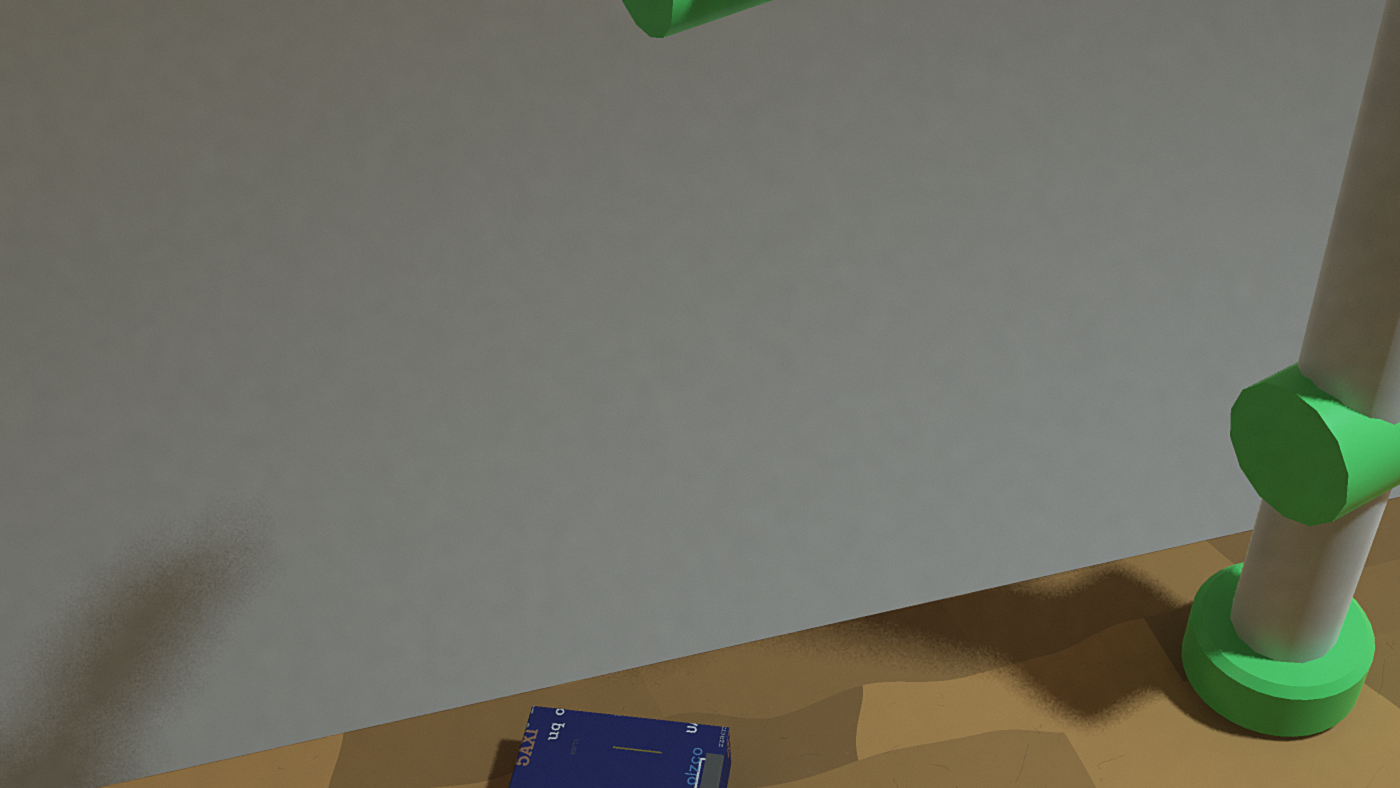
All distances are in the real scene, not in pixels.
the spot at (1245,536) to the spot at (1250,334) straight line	142.0 cm.
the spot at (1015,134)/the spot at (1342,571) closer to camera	The spot at (1342,571).
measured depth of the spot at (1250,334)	213.0 cm.
